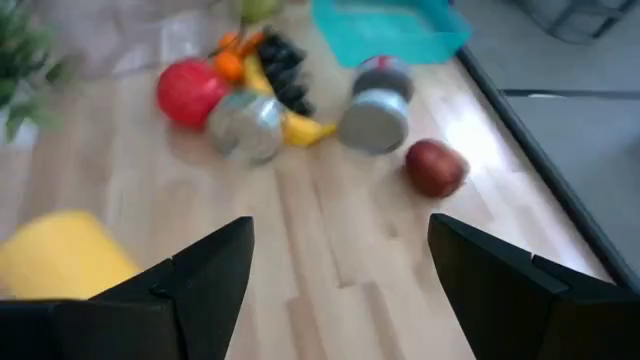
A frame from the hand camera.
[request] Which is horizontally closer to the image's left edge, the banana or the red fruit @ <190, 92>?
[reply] the red fruit
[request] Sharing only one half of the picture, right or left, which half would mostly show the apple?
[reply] right
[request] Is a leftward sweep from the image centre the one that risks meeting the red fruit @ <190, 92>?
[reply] yes
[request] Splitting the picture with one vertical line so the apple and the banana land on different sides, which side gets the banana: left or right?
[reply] left
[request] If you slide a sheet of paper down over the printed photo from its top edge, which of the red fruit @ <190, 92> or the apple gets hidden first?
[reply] the red fruit
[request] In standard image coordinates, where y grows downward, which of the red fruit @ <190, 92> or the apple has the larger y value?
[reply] the apple
